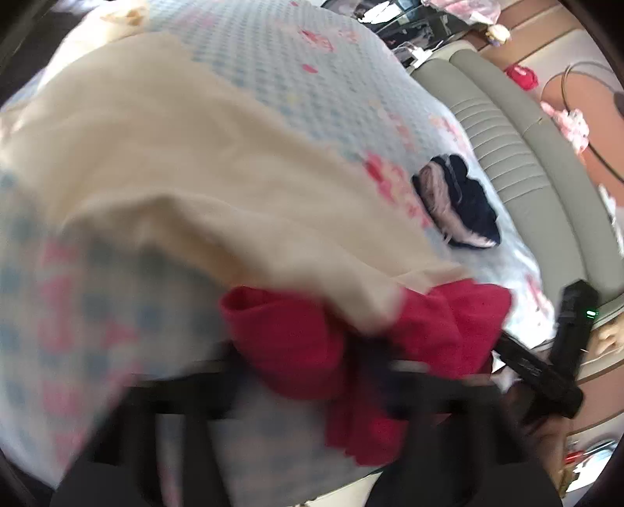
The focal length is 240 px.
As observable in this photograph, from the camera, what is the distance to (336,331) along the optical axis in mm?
96

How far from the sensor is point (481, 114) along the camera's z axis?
741 millimetres

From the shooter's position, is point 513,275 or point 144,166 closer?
point 144,166

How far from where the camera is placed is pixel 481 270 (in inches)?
14.01

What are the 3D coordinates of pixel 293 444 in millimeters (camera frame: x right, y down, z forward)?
(-9, 125, 128)

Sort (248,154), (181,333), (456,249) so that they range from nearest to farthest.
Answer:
1. (181,333)
2. (248,154)
3. (456,249)

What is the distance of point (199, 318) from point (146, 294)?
3.5 centimetres

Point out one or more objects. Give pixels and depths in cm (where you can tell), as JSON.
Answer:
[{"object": "cream garment", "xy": [195, 156], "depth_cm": 15.7}, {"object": "grey-green padded headboard", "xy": [527, 175]}, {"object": "red cloth", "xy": [293, 339], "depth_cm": 8.6}]

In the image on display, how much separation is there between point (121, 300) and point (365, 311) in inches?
5.03

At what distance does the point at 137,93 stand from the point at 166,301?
0.649ft

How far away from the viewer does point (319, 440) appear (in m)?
0.137

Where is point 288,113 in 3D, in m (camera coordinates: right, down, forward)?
(-0.023, -0.175, 0.254)

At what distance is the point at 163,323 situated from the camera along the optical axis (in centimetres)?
11.5

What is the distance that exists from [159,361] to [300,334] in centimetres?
8.5

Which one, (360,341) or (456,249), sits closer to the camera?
(360,341)

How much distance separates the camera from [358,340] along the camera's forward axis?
9.7 cm

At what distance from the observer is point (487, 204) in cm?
38.5

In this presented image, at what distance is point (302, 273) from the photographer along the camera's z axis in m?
0.093
